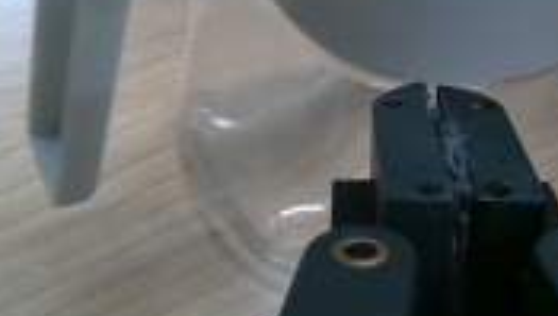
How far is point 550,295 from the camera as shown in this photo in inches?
2.63

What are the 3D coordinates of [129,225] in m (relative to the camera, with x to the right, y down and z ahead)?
(-0.034, 0.015, 0.167)

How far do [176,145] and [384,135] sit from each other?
10.1 cm

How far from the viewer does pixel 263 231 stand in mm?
174

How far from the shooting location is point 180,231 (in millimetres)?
169

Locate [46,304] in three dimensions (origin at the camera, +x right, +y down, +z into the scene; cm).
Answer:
(-4.7, 3.0, 15.1)

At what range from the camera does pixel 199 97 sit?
19.9 centimetres

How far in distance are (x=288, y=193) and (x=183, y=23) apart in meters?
0.071

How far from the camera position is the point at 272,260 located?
0.169 meters

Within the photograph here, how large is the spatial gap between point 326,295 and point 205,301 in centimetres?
9.5

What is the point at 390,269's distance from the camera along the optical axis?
0.070 meters

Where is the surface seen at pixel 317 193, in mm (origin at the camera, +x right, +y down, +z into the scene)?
(11, 9, 184)

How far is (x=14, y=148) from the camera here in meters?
0.175

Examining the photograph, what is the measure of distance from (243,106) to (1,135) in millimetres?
62

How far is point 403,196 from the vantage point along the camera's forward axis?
79 millimetres

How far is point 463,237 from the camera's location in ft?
0.264
